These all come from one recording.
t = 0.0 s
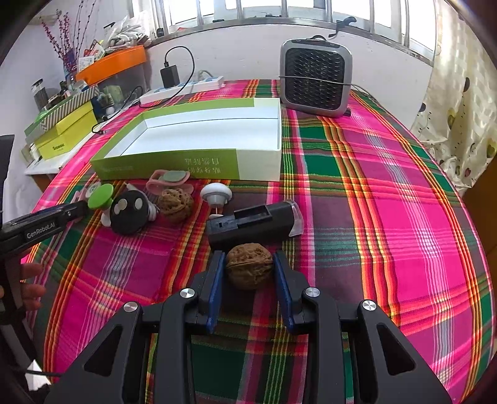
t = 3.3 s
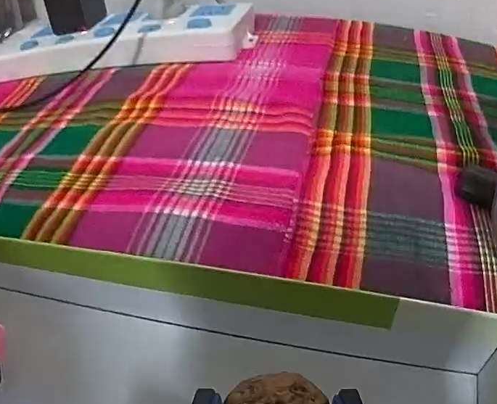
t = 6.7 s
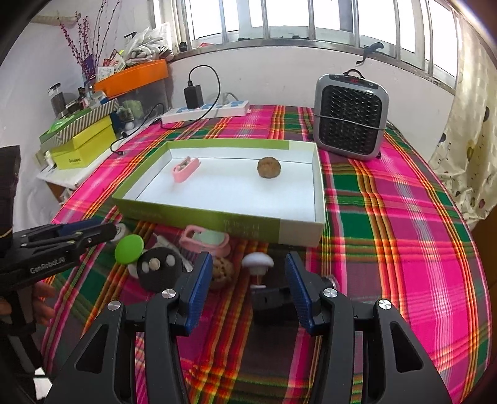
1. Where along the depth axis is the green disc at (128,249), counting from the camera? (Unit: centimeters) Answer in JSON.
{"answer_cm": 15}
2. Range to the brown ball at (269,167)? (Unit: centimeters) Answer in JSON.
{"answer_cm": 23}
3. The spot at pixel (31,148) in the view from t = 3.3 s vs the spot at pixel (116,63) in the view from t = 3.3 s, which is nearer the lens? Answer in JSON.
{"answer": "spot at pixel (31,148) in the view from t = 3.3 s"}
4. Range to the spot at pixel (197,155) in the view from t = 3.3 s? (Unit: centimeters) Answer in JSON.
{"answer_cm": 23}
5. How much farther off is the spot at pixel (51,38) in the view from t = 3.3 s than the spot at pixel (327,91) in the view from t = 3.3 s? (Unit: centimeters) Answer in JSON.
{"answer_cm": 8}
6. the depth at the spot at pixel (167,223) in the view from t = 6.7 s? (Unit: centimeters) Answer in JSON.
{"answer_cm": 20}
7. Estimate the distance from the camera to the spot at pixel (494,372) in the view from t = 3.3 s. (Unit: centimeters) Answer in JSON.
{"answer_cm": 11}
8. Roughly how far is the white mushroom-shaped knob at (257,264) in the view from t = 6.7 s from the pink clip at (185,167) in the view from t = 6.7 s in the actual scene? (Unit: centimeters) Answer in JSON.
{"answer_cm": 18}
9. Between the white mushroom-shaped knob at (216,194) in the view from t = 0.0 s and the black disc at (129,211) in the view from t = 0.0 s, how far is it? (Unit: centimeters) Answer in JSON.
{"answer_cm": 8}
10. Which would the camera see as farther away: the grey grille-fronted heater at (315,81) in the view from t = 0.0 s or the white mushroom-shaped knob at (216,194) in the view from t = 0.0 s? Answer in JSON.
{"answer": "grey grille-fronted heater"}
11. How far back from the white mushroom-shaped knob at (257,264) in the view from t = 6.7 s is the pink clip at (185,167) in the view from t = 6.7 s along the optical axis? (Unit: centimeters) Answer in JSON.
{"answer_cm": 11}
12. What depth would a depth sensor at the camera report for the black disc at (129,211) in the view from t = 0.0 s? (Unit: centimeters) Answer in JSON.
{"answer_cm": 15}
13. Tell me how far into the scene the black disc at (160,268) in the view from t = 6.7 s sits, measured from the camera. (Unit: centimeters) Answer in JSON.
{"answer_cm": 15}
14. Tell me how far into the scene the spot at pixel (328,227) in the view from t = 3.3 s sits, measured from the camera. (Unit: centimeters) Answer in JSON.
{"answer_cm": 19}
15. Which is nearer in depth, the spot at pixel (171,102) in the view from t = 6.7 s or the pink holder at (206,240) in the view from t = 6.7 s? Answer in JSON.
{"answer": "pink holder at (206,240) in the view from t = 6.7 s"}
